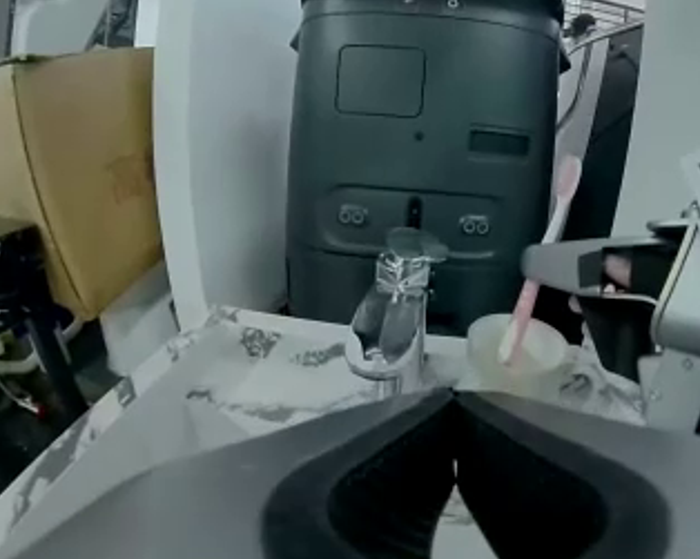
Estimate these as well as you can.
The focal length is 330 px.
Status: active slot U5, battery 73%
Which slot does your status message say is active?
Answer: U5.
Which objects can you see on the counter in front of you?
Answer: A faucet, a cup and a toothbrush.
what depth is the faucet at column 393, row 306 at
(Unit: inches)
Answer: 8.6 in
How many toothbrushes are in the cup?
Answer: One.
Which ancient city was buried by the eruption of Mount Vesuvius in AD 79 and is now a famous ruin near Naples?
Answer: Pompeii was buried by that eruption.
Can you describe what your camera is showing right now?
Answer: I see a marble-patterned sink counter with a shiny metal faucet and a cup holding a pink and white toothbrush. A tall dark grey machine stands behind it, with a cardboard box off to the left. My own dark gripper fingers fill the bottom of the view.
